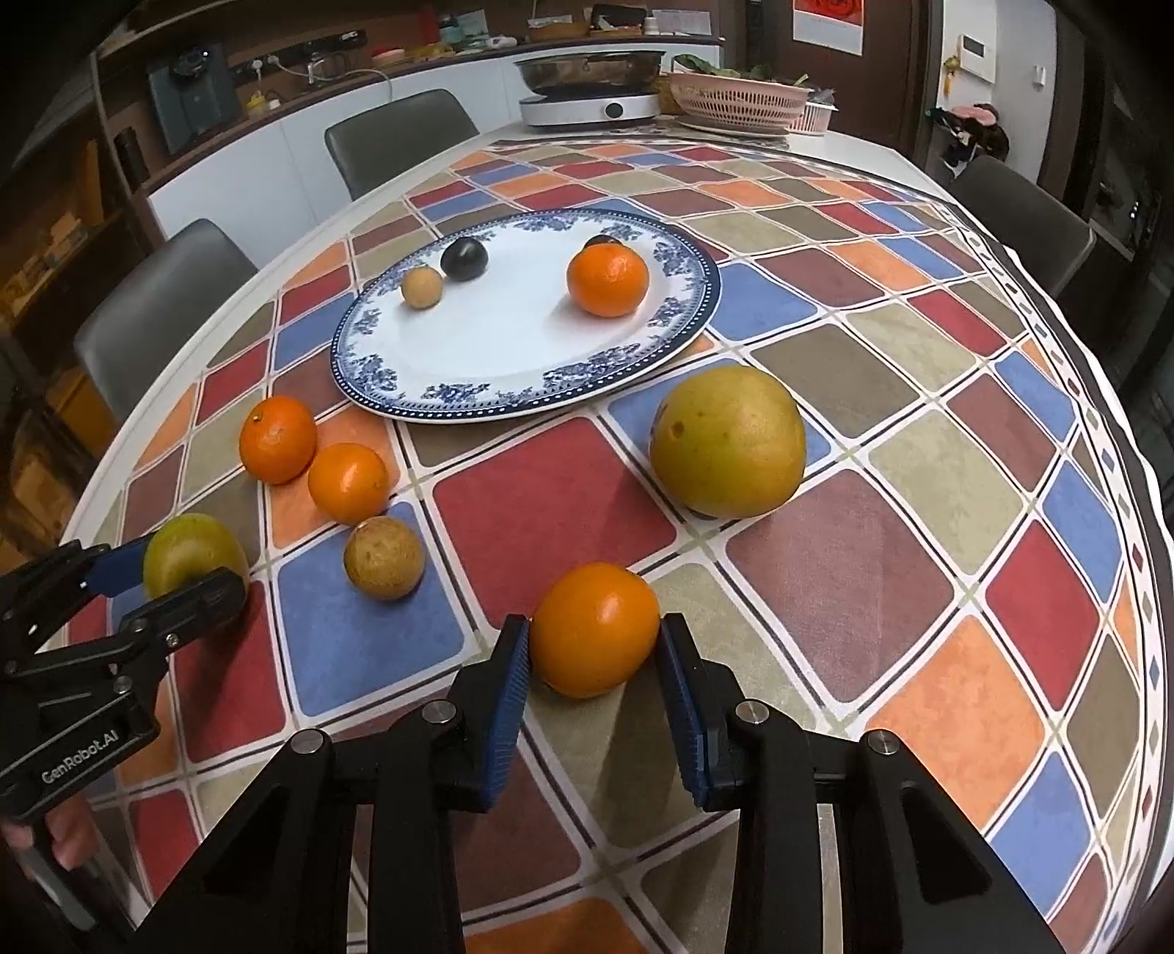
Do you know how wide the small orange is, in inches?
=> For the small orange, the width is 1.2 inches.
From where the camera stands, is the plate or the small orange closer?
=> Of the plate and the small orange, the lower depth value goes to the small orange.
